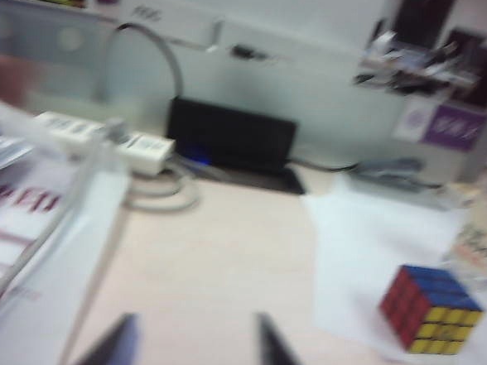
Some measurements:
[INFO] range to the cube at pixel (428,309) from gripper tips (millimeters): 314
